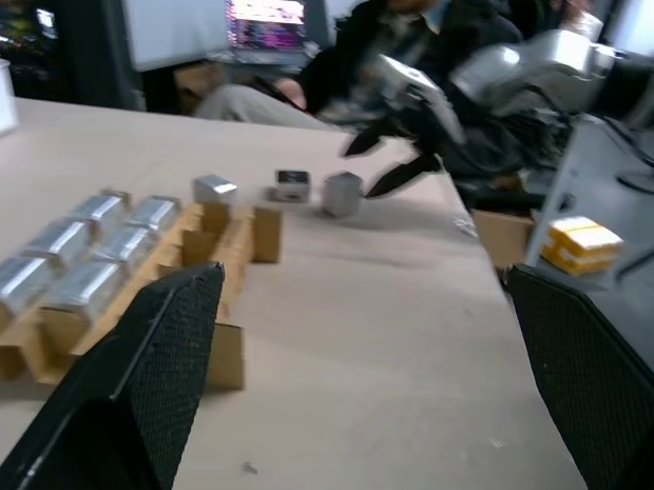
distance from camera to the point at x=232, y=369?
around 23.9 centimetres
From the camera, how far is the point at x=444, y=399?
around 25.3 centimetres
The point at x=249, y=410 is how far from the point at x=232, y=369?
around 2.5 centimetres
